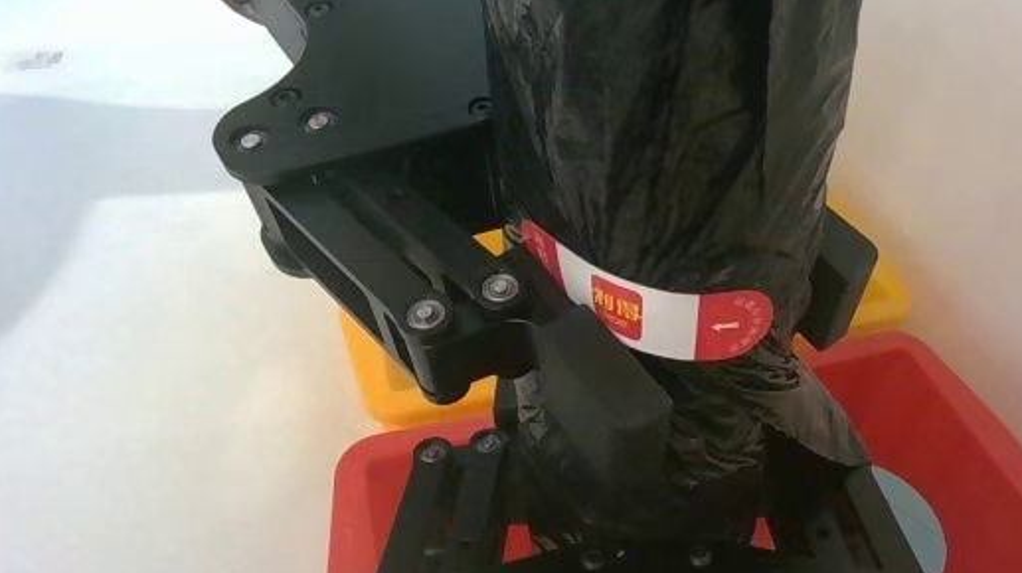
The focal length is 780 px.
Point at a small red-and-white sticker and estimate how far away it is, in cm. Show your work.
Position in the image: (716, 327)
Opposite edges: (552, 276), (760, 339)
Apparent size = √((760 − 552)² + (339 − 276)²) = 217 px
Physical size ≈ 3.2 cm
Depth = focal length × physical size ÷ apparent size = 780 × 3.2 ÷ 217 = 11.5 cm
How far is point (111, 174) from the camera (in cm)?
46.3
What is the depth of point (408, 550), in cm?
12.8
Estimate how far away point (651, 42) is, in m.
0.085
